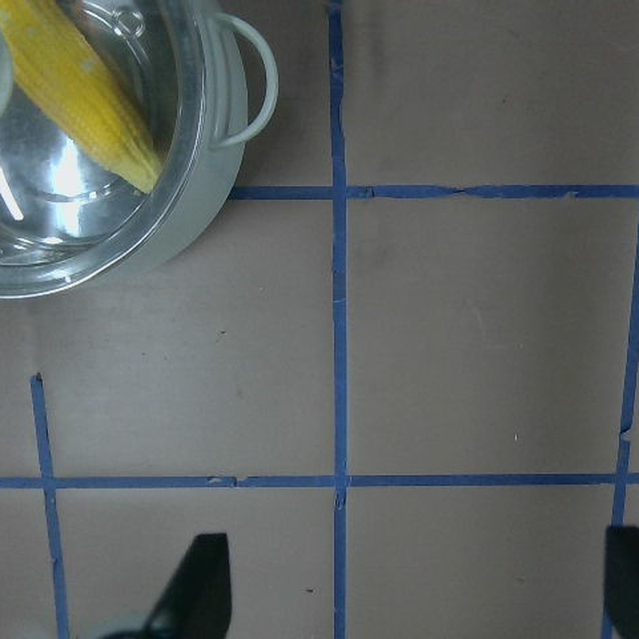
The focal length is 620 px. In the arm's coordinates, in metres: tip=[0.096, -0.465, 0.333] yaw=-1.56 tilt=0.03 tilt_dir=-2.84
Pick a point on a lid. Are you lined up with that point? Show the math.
Lid: pixel (64, 153)
Going straight down, the gripper lands at: (379, 332)
Error right in the picture ≈ -0.216 m
Error up in the picture ≈ 0.138 m
Picture right, in the arm's axes = (cos(yaw), sin(yaw)) = (cos(-1.56), sin(-1.56)) = (0.011, -1.000)
Picture up, in the arm's axes = (-sin(yaw), cos(yaw)) = (1.000, 0.011)
Move = error right * picture right + error up * picture up = -0.216 * (0.011, -1.000) + 0.138 * (1.000, 0.011) = (0.136, 0.218) m
Target = tip + move = (0.096, -0.465) + (0.136, 0.218) = (0.232, -0.247) m
Distance to move = sqrt(0.136^2 + 0.218^2) = 0.257 m
Lined up (within 0.02 m)? 0.257 >= 0.02, so no
